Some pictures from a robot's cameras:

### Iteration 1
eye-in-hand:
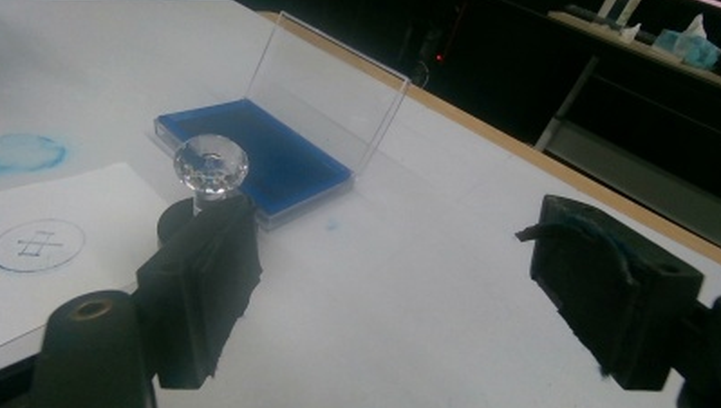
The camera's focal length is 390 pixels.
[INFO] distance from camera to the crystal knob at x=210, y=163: 18.6cm
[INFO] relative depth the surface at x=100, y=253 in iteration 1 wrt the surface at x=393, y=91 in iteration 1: -8.5cm
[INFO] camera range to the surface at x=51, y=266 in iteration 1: 20.0cm

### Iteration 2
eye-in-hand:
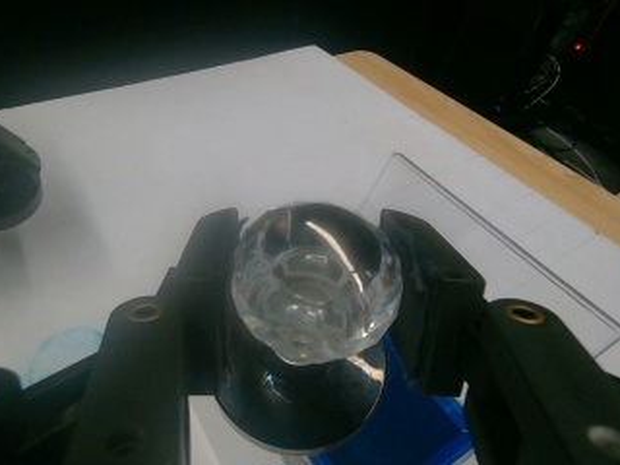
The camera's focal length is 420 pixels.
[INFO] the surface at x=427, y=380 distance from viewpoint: 8.5cm
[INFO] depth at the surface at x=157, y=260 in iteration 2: 28.4cm

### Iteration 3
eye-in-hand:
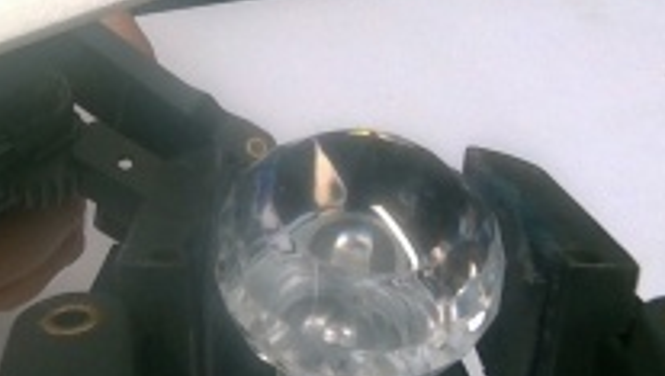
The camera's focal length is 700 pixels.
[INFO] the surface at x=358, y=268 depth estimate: 8.3cm
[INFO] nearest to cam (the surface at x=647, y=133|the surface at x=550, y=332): the surface at x=550, y=332
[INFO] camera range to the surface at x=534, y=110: 39.0cm

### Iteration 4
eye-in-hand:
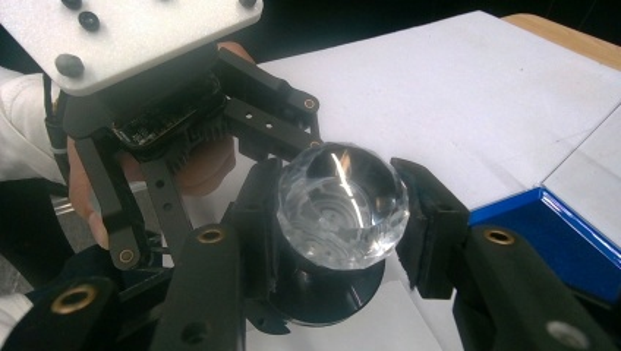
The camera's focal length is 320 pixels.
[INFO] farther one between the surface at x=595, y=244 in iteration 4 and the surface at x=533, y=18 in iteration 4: the surface at x=533, y=18 in iteration 4
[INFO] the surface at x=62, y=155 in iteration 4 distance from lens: 18.7cm
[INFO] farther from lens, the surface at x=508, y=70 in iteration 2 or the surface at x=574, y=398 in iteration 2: the surface at x=508, y=70 in iteration 2
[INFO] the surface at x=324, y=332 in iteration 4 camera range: 18.7cm
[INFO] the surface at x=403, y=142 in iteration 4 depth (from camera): 29.7cm
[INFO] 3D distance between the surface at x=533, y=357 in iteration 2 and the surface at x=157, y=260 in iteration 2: 26.0cm
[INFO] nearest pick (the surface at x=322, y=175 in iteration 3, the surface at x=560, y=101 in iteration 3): the surface at x=322, y=175 in iteration 3
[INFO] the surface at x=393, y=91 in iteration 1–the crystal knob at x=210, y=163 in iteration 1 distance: 16.2cm
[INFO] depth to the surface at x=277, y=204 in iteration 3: 8.7cm
